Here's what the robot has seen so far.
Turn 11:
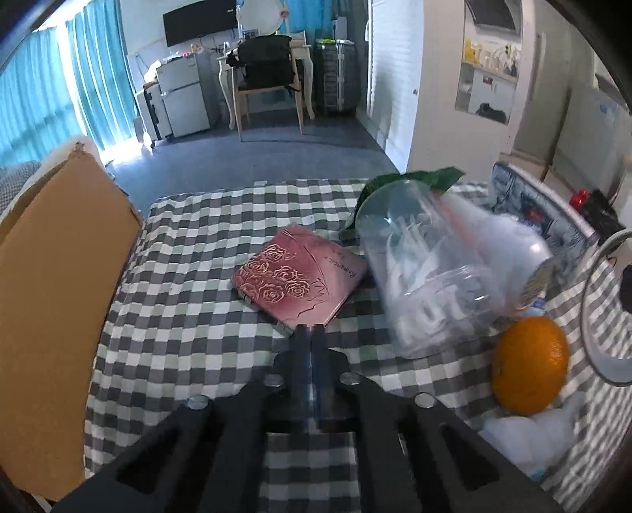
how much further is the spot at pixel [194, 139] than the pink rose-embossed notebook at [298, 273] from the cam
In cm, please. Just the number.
161
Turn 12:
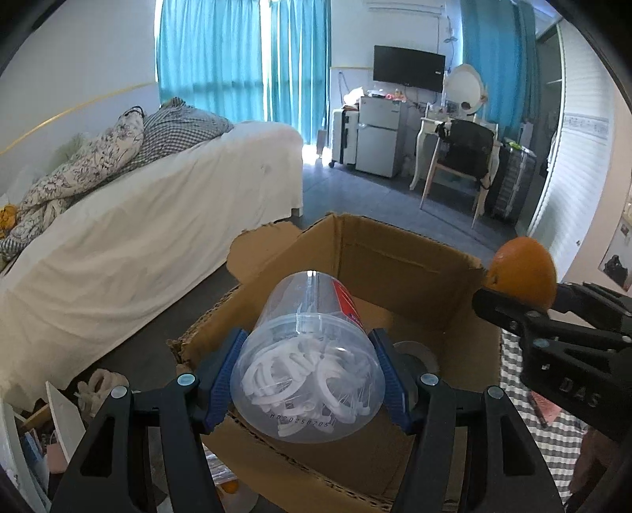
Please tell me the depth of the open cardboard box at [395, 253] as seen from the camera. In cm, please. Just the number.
31
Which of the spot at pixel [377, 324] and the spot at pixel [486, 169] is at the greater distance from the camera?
spot at pixel [486, 169]
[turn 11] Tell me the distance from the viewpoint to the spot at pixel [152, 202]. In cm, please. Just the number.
120
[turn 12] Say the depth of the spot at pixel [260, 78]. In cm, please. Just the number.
244
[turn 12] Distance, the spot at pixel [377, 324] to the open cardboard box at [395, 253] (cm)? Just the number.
11
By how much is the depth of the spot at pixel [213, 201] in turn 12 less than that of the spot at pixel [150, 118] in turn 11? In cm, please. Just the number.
71
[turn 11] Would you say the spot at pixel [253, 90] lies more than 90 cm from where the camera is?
Yes
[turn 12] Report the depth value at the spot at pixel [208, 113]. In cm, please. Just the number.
117
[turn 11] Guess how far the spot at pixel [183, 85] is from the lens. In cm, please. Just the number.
145
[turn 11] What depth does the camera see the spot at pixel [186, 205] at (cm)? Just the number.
20
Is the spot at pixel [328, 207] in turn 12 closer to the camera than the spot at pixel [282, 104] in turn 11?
Yes
